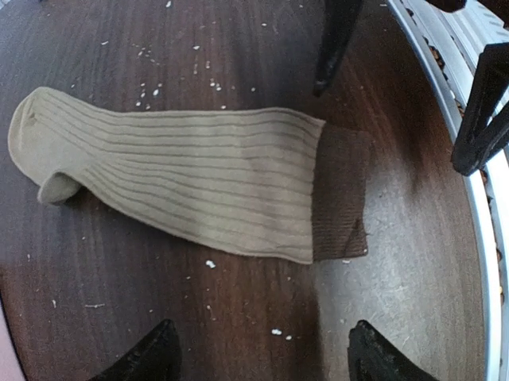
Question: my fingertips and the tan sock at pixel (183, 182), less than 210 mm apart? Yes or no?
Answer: yes

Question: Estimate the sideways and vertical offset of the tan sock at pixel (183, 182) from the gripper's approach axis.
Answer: left by 46 mm; up by 34 mm

